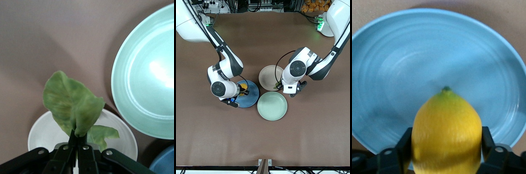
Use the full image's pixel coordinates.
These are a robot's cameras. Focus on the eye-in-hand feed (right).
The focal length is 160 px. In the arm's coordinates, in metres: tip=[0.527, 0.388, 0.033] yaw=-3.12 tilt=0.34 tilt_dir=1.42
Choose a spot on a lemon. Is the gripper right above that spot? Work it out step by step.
Lemon: pixel (445, 128)
Going straight down, the gripper lands at: (451, 109)
Error right in the image: about 0.004 m
Error up in the image: about 0.042 m (measured parallel to the ground, though from here the point appears below the landing spot)
Image right, in the arm's axes = (cos(yaw), sin(yaw)) = (cos(-3.12), sin(-3.12)) = (-1.000, -0.022)
Image up, in the arm's axes = (-sin(yaw), cos(yaw)) = (0.022, -1.000)
Move = error right * image right + error up * image up = 0.004 * (-1.000, -0.022) + 0.042 * (0.022, -1.000) = (-0.003, -0.042) m
Goal = tip + move = (0.527, 0.388) + (-0.003, -0.042) = (0.524, 0.346) m
Distance to move = sqrt((-0.003)^2 + (-0.042)^2) = 0.042 m
Lined up (within 0.02 m)? 0.042 >= 0.02, so no
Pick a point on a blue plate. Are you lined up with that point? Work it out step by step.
Blue plate: pixel (428, 64)
Going straight down, the gripper lands at: (451, 109)
Error right in the image: about -0.019 m
Error up in the image: about 0.063 m
Image right, in the arm's axes = (cos(yaw), sin(yaw)) = (cos(-3.12), sin(-3.12)) = (-1.000, -0.022)
Image up, in the arm's axes = (-sin(yaw), cos(yaw)) = (0.022, -1.000)
Move = error right * image right + error up * image up = -0.019 * (-1.000, -0.022) + 0.063 * (0.022, -1.000) = (0.020, -0.063) m
Goal = tip + move = (0.527, 0.388) + (0.020, -0.063) = (0.547, 0.325) m
Distance to move = sqrt(0.020^2 + (-0.063)^2) = 0.066 m
Lined up (within 0.02 m)? 0.066 >= 0.02, so no
